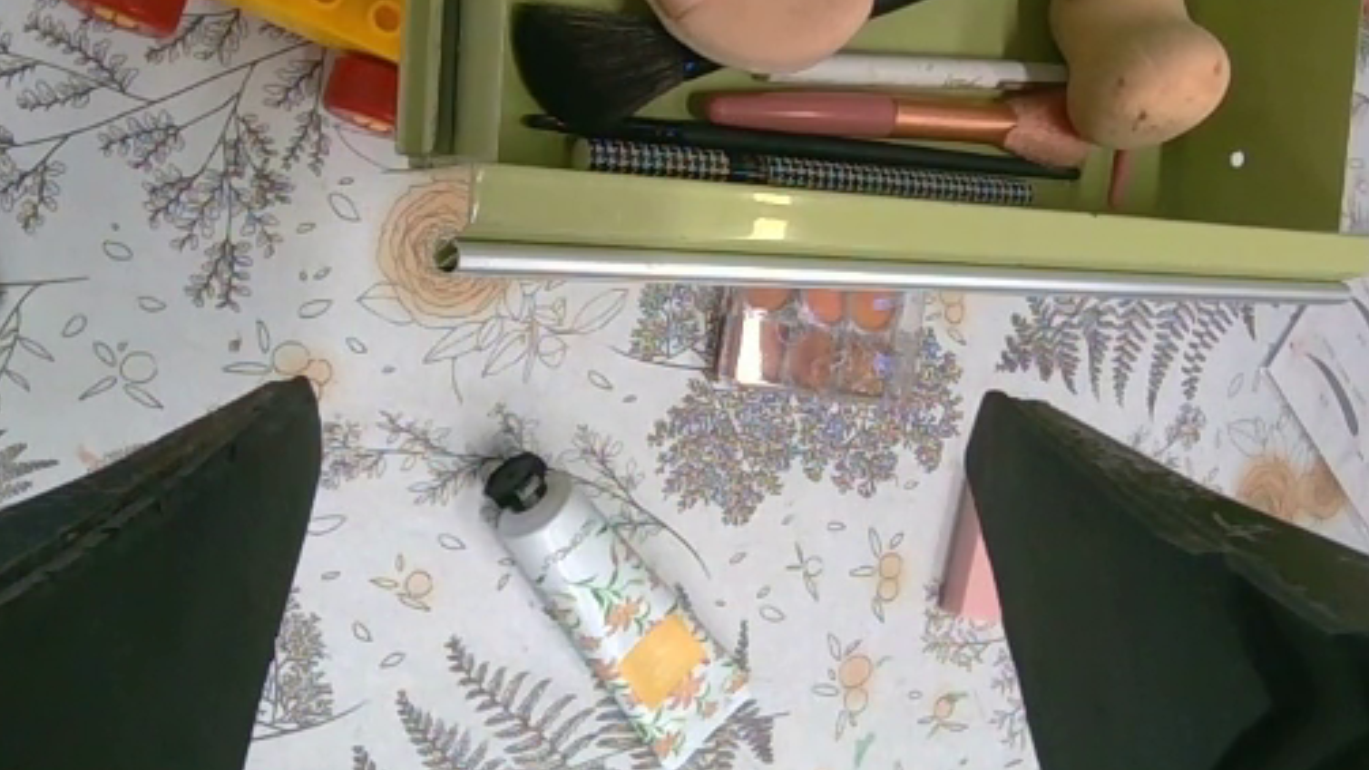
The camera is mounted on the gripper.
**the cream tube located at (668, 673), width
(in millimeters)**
29 millimetres.

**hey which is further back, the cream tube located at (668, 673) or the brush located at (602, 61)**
The cream tube.

